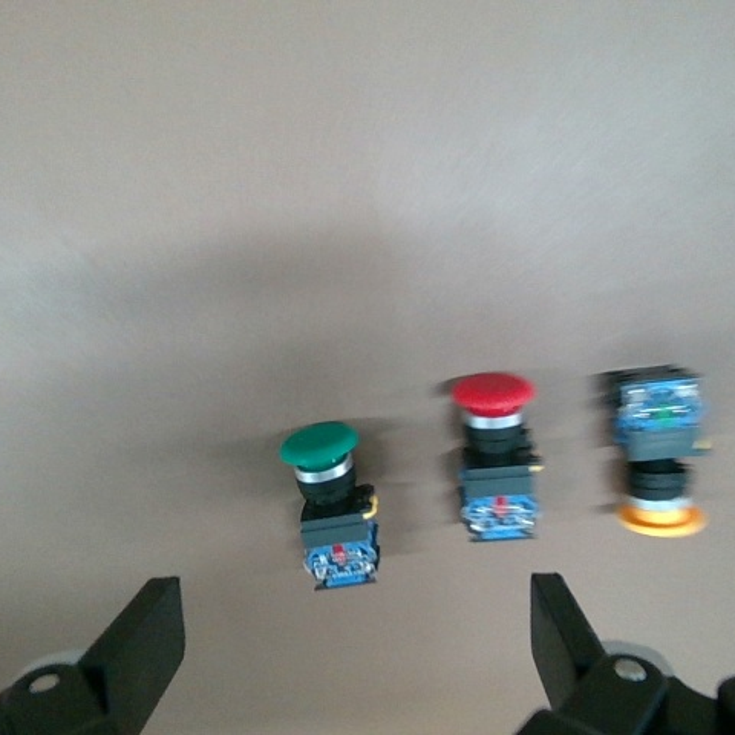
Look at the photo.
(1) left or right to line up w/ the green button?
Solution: left
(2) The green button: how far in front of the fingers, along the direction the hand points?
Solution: 4.6 inches
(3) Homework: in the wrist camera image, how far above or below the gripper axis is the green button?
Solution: up 0.4 inches
